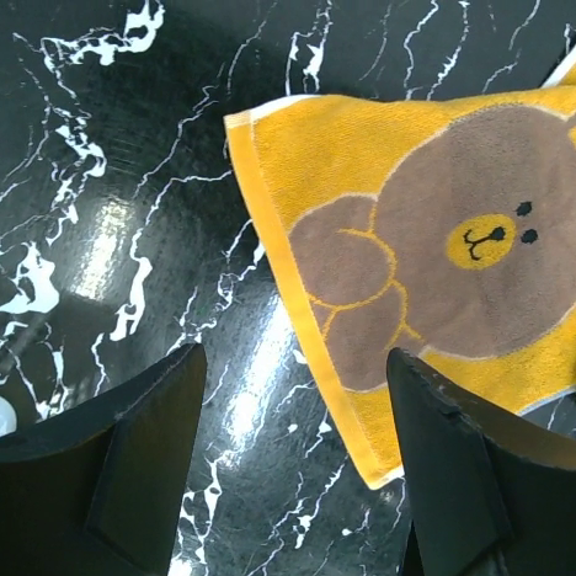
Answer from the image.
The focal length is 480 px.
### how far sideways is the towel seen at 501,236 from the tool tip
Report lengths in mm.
125 mm to the right.

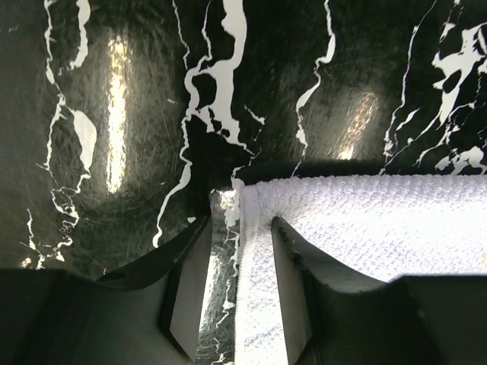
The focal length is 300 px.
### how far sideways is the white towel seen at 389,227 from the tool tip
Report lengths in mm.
79 mm to the right.

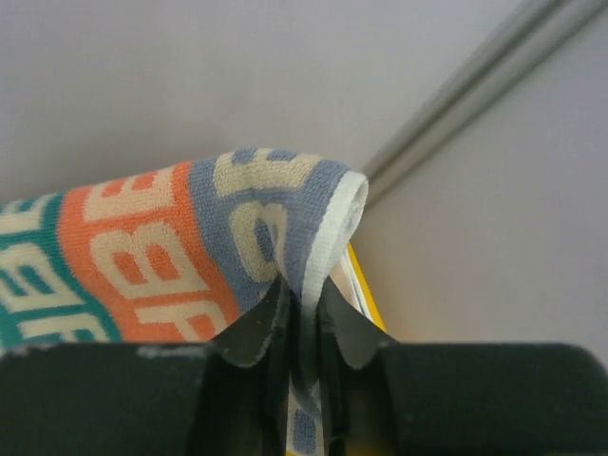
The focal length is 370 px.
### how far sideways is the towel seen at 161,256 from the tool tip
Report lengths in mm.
60 mm to the left.

